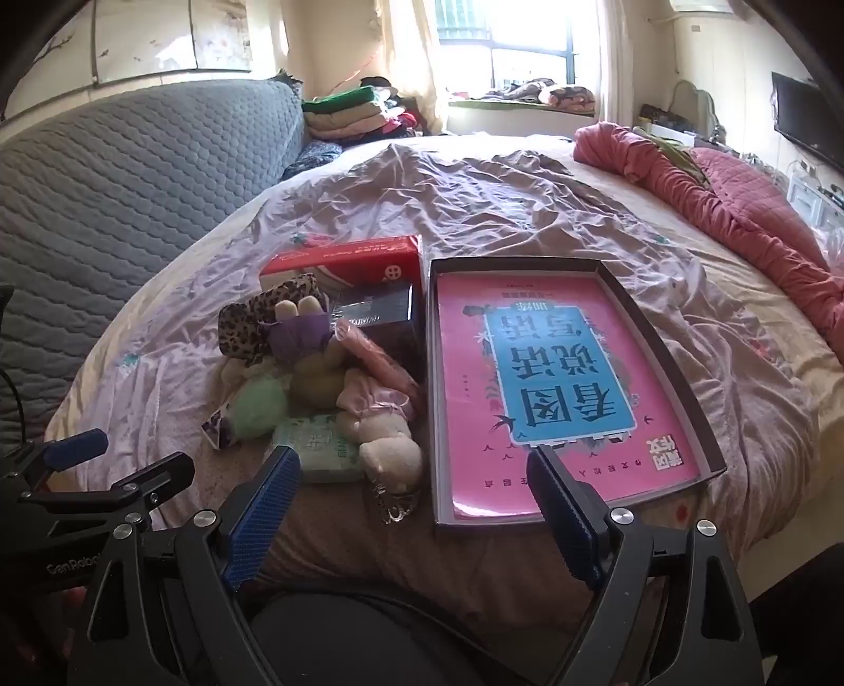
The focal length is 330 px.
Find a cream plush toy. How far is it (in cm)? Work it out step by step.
Location: (376, 413)
Edges: (346, 438), (407, 424)
Span in pixels = √((407 - 346)² + (438 - 424)²) = 63 px
True span ≈ 4.3 cm
Depth = focal length · true span / span in pixels = 330 · 4.3 / 63 = 22.5 cm
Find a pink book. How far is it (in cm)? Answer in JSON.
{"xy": [543, 360], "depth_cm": 28.7}
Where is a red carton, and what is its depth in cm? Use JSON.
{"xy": [358, 263], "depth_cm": 31.2}
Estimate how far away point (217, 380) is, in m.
0.309
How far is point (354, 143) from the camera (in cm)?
156.5
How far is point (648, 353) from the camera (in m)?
0.271
